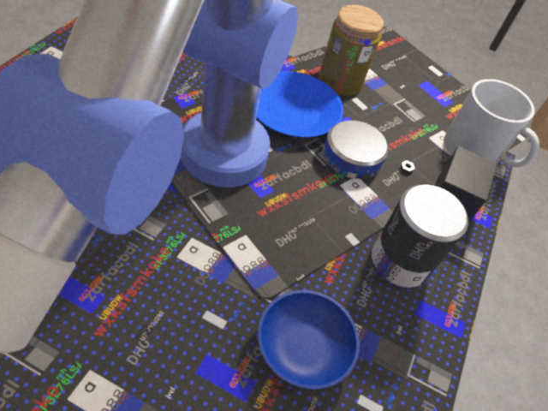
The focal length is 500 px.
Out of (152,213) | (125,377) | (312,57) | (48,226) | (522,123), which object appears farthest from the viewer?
(312,57)

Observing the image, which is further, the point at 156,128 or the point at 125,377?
the point at 125,377

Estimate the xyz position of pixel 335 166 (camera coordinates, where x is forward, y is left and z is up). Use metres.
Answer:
(0.676, -0.082, 0.052)

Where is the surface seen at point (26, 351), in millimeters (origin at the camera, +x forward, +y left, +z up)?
(479, 236, -139)

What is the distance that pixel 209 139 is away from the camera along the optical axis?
611 millimetres

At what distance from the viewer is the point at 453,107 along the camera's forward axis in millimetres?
817

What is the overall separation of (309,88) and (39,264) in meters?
0.550

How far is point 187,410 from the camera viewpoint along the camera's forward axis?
0.470 m

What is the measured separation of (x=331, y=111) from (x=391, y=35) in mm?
282

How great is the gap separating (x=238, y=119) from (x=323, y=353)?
274mm

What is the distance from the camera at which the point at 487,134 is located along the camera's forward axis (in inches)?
26.98

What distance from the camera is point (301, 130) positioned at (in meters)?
0.717

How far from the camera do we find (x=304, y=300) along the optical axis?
1.775ft

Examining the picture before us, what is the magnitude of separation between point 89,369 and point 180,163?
277mm

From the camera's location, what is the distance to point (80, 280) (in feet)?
1.747

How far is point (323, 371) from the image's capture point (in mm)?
508

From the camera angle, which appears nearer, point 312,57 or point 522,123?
point 522,123
